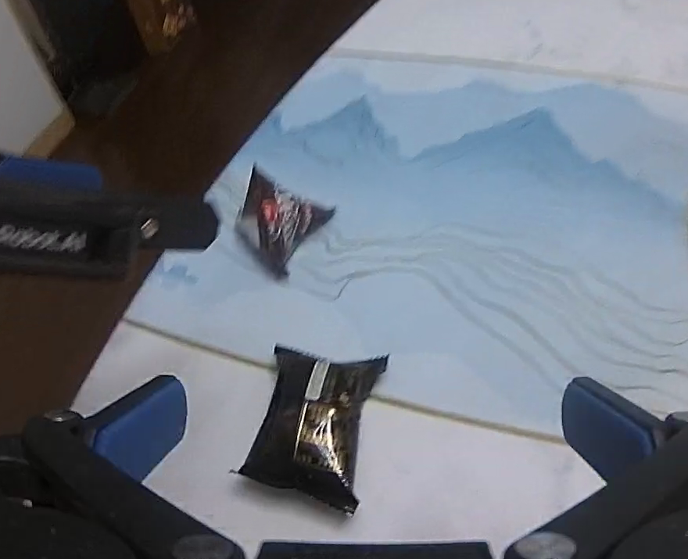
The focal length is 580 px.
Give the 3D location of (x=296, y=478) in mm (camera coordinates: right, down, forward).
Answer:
(-21, 84, 237)

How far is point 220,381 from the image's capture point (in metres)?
0.30

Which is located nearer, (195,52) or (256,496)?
(256,496)

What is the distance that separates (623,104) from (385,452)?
11.55 inches

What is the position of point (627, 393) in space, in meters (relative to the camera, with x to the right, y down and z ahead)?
(0.132, 0.055, 0.249)

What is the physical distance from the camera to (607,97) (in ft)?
1.24

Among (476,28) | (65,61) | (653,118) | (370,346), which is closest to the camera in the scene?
(370,346)

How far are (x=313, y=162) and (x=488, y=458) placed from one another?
23.2 centimetres

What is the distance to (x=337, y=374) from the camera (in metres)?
0.26

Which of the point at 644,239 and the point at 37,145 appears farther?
the point at 37,145

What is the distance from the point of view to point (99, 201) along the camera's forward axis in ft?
0.47

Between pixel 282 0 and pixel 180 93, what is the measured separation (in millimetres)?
685

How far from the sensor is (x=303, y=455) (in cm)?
23.9

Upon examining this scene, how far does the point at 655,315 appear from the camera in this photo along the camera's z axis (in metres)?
0.27

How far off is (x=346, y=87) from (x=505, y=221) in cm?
18.5

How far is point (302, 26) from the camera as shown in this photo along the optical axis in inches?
80.30

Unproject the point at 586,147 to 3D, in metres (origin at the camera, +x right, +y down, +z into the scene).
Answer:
(0.158, -0.085, 0.351)

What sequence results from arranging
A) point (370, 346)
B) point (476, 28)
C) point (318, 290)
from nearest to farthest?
point (370, 346), point (318, 290), point (476, 28)

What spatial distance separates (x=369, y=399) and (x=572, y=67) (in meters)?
0.30

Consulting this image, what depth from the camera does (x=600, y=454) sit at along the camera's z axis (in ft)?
0.34

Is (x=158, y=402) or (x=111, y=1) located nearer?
(x=158, y=402)

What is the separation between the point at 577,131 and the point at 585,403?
0.975 feet

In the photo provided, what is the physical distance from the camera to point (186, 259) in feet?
1.18
